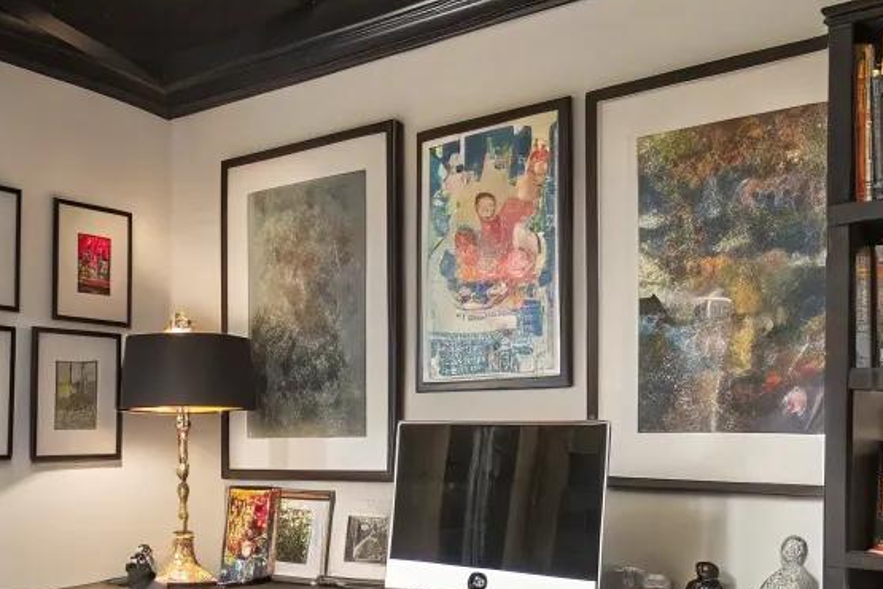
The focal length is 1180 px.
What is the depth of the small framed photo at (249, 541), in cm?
358.8
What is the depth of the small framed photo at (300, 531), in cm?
351.6
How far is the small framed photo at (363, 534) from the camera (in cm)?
339.3
